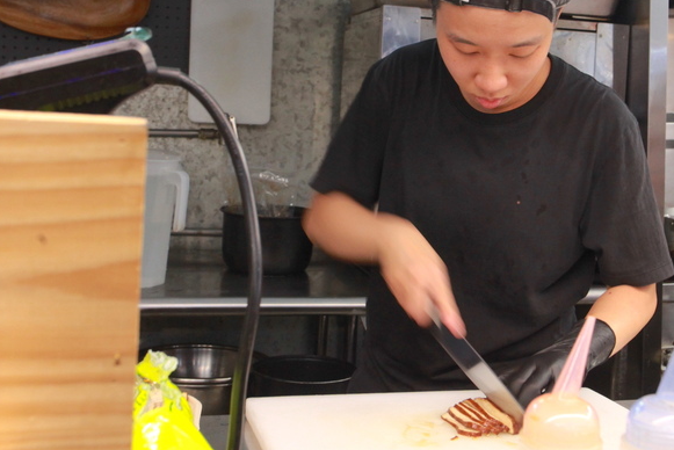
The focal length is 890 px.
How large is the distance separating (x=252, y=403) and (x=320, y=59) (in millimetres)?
1947

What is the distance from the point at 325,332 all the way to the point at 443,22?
1.64 m

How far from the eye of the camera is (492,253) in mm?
1651

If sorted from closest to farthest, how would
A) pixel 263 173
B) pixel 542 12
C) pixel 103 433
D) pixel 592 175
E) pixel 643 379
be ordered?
pixel 103 433
pixel 542 12
pixel 592 175
pixel 643 379
pixel 263 173

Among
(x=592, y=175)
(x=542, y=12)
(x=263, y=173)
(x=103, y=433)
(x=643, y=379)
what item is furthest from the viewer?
(x=263, y=173)

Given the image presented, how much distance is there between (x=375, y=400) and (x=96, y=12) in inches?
76.9

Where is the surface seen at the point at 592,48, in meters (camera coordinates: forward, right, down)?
(2.66, 0.79, -0.55)

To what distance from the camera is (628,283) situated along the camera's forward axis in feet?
5.16

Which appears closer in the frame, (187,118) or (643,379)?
(643,379)

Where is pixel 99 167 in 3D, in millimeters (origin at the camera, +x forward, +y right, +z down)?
(624, -161, -40)

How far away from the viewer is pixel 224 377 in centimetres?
250

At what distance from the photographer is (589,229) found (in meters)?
1.60

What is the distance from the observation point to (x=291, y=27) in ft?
10.4

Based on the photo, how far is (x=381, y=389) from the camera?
5.80ft

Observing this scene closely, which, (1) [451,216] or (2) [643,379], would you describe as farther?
(2) [643,379]

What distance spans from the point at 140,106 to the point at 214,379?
3.67 ft

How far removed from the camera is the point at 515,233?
5.37ft

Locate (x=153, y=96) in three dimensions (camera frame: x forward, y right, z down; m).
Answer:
(3.10, -0.63, -0.44)

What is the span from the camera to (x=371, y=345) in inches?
71.0

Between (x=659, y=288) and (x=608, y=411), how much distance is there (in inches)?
46.3

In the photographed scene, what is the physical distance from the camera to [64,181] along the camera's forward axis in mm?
625

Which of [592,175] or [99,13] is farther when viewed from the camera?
[99,13]

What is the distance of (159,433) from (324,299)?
5.49 feet
